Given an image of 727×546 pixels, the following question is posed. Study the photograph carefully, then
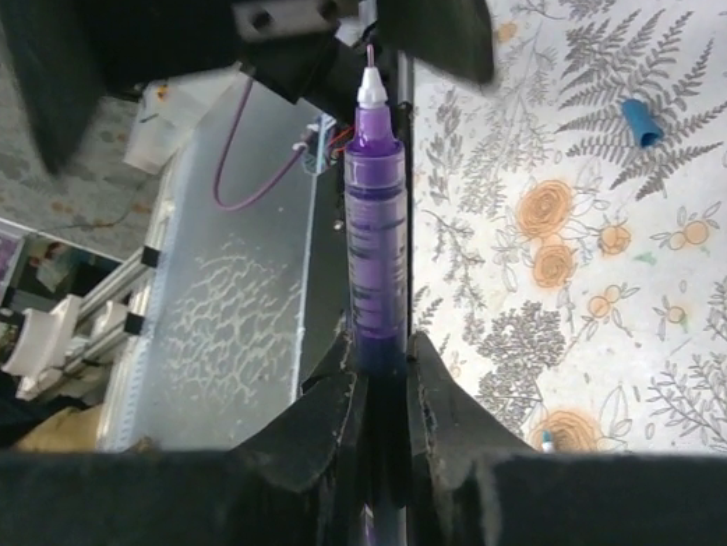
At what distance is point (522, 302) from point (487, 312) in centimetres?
2.6

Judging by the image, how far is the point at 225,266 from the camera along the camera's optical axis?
0.704 meters

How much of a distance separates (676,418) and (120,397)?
71.8 centimetres

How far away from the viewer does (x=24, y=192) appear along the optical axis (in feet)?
7.146

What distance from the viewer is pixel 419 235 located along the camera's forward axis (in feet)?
1.499

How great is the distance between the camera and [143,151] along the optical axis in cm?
106.5

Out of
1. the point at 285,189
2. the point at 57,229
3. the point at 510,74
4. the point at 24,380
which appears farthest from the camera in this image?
the point at 57,229

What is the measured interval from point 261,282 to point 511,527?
1.960 ft

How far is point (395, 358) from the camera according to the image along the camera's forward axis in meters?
0.111

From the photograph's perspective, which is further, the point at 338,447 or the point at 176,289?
the point at 176,289

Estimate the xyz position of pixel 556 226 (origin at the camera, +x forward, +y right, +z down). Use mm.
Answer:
(359, 116, -28)

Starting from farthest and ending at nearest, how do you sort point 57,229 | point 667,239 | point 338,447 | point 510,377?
point 57,229 > point 510,377 > point 667,239 > point 338,447

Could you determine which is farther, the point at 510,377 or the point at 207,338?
the point at 207,338

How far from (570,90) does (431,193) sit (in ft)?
0.410

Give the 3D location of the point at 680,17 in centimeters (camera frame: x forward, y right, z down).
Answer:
(34.4, 18.7, -15.1)

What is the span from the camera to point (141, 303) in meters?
0.882

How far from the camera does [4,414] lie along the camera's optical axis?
1115mm

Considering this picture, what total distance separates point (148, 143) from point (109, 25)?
946 millimetres

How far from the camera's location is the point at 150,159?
1.078 m

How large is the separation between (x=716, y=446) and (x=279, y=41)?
0.781ft

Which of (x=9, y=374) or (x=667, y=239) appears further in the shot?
(x=9, y=374)

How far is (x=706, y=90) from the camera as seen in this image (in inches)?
12.35

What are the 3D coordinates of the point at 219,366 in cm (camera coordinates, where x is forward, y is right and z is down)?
(62.5, -14.6, 9.6)
